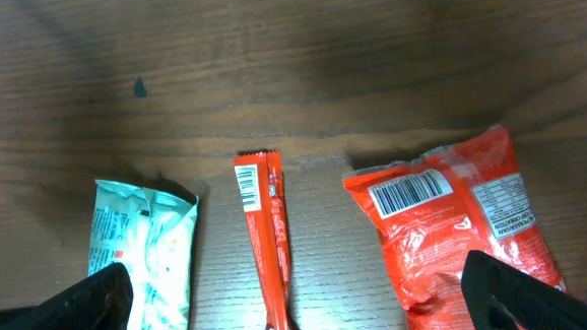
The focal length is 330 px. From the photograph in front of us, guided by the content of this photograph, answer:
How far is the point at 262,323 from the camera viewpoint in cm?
23.7

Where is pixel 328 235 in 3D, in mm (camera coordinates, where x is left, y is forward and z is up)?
(-25, 233, -49)

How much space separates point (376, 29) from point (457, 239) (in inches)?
5.89

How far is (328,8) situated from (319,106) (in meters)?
0.07

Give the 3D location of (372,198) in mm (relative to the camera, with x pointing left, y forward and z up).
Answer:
(-48, 200, -20)

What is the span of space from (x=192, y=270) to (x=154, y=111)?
12.5 centimetres

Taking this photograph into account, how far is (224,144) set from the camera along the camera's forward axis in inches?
9.61

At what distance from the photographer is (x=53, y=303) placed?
0.227ft

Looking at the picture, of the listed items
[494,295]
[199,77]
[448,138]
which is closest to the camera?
[494,295]

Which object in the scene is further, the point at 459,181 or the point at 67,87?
the point at 67,87

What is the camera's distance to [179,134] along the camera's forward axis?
0.816 feet

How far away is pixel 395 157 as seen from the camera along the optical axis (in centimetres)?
22.9

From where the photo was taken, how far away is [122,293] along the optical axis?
0.09 meters

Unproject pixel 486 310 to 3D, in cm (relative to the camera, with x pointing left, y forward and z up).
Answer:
(-5.0, 8.5, -3.8)

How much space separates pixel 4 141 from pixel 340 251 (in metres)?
0.29

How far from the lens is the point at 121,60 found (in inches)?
10.12

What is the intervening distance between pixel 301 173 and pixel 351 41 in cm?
10.1

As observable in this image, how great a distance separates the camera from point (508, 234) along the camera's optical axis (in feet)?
0.60

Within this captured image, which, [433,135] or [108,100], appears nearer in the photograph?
[433,135]

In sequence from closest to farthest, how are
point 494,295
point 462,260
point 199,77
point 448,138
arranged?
point 494,295
point 462,260
point 448,138
point 199,77

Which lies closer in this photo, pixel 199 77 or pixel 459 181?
pixel 459 181

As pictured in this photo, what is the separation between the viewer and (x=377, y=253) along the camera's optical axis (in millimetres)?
228

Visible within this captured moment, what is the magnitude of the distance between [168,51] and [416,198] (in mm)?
209
